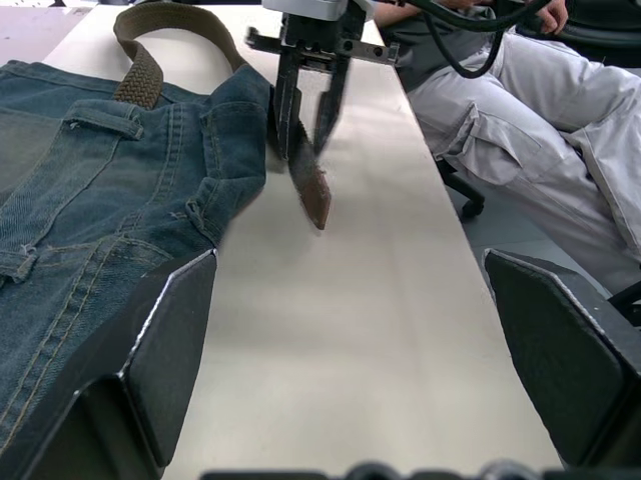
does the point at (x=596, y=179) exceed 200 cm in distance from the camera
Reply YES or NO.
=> NO
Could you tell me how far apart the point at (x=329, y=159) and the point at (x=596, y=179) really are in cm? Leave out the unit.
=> 65.1
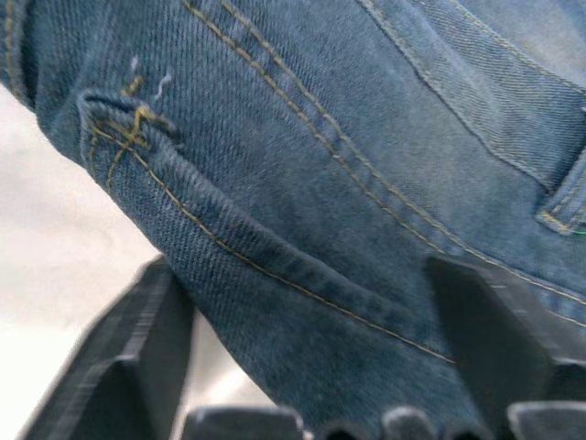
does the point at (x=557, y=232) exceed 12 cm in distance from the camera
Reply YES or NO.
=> YES
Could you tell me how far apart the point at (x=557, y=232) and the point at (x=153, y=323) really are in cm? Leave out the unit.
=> 15.9
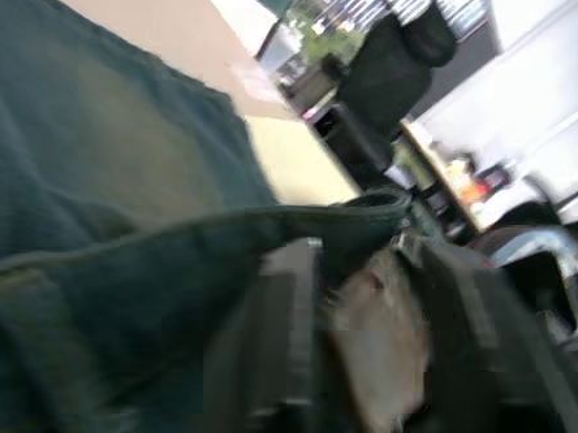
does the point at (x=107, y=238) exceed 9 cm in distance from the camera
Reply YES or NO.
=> YES
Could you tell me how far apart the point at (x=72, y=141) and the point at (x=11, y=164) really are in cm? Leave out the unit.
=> 4.9
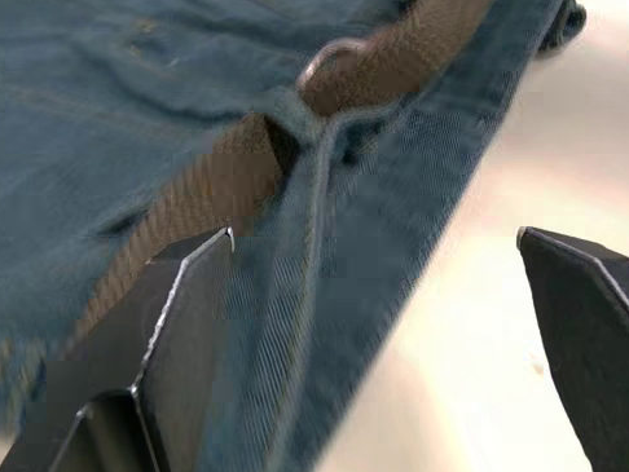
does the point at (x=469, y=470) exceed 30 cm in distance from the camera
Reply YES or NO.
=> NO
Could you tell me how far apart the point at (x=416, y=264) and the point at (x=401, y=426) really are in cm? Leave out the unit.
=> 4.9
